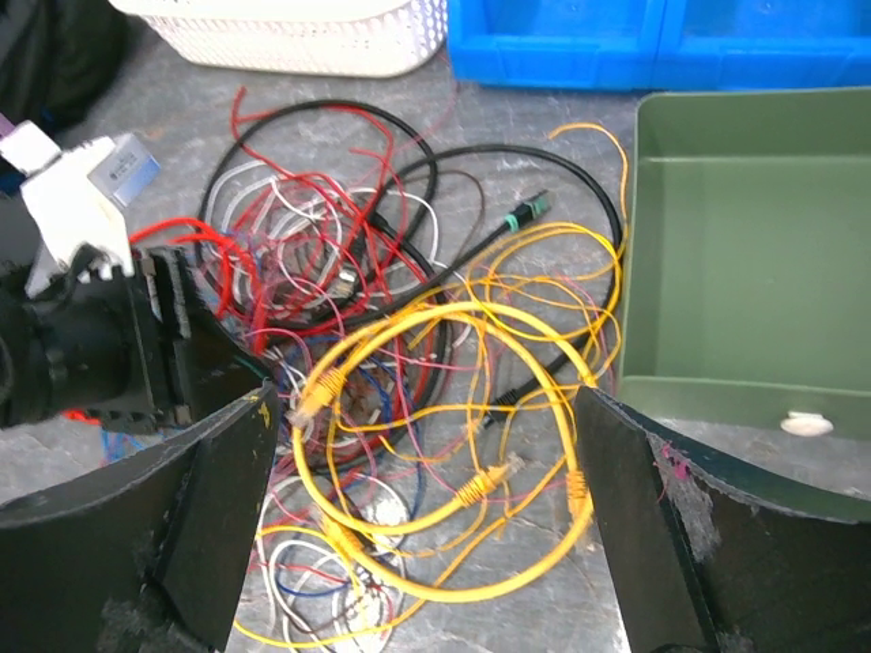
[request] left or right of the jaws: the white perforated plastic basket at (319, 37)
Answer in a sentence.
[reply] Aligning the TCP with the white perforated plastic basket at (319, 37) requires a shift to the left.
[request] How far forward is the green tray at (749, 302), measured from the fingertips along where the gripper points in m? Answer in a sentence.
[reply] Depth-wise, along the approach, the green tray at (749, 302) lies in front of the fingers by 0.144 m.
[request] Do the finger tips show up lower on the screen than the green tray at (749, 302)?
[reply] Yes.
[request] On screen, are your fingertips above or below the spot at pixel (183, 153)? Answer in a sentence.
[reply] The fingertips appear below the spot at pixel (183, 153) in the image.
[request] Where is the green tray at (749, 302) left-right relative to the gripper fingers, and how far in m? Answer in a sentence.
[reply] The left-right offset of the green tray at (749, 302) with respect to the end effector is 0.201 m right.
